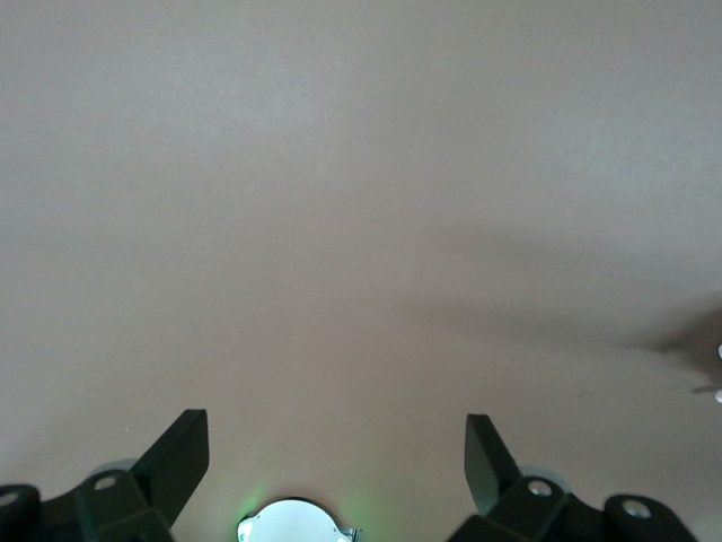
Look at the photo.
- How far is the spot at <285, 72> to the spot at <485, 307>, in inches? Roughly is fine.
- ~15 in
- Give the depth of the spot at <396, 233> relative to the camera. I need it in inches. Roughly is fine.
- ~22 in
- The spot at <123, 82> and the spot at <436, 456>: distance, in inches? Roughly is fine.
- ~26 in
